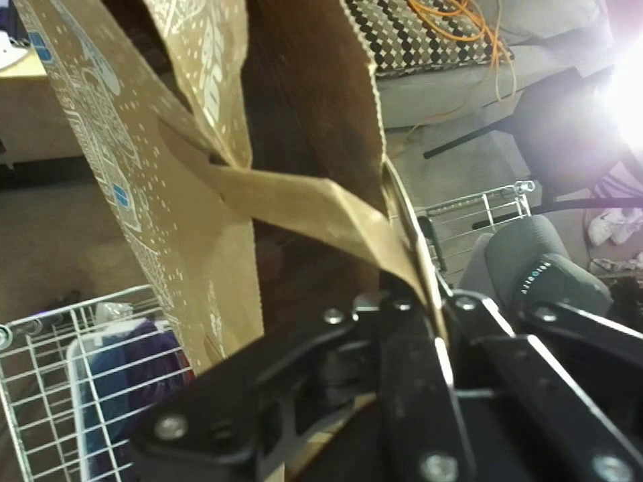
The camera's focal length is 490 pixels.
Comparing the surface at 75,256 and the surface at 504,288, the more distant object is the surface at 75,256.
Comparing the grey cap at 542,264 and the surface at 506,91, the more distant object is the surface at 506,91.
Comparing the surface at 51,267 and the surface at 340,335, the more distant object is the surface at 51,267.
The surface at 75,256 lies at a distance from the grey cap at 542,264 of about 4.4 ft.
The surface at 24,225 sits 4.9 ft from the camera.
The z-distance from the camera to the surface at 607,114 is 5.0 ft.
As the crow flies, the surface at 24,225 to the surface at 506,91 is 5.5 ft.
